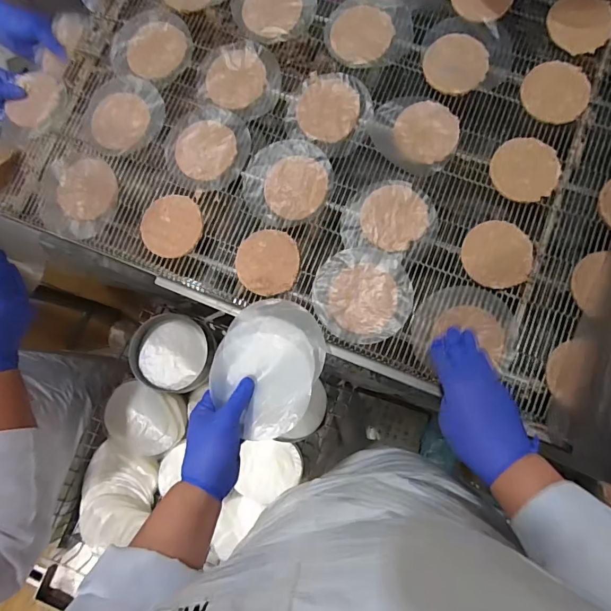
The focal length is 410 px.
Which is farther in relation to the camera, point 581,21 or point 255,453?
point 255,453

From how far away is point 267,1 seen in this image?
60.1 cm

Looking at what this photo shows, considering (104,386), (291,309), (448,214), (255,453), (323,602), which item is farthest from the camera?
(104,386)

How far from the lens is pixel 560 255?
0.523 metres

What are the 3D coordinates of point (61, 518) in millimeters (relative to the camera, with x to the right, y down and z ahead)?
(-472, 413, 792)

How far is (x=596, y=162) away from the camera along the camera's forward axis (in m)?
0.539

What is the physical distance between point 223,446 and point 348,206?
0.335 metres

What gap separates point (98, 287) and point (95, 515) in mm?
927

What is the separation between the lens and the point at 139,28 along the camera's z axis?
2.000 feet

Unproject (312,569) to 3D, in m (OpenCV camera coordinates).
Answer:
(0.004, 0.130, 0.201)

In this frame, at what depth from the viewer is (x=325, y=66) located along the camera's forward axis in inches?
22.93

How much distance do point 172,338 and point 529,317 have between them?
605mm

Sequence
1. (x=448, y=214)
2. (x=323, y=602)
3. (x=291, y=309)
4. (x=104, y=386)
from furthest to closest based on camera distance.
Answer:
(x=104, y=386), (x=448, y=214), (x=291, y=309), (x=323, y=602)

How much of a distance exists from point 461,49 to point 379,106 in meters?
0.136

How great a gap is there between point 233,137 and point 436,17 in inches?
13.27

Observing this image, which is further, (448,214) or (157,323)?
(157,323)

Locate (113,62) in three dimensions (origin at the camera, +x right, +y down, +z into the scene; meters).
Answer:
(-0.282, -0.358, 0.603)

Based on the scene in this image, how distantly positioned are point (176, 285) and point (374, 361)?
0.282m

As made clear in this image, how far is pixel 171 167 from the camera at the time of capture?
573 mm

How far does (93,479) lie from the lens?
783 millimetres

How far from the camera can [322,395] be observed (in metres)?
0.742

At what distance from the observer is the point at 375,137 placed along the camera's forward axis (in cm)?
55.5
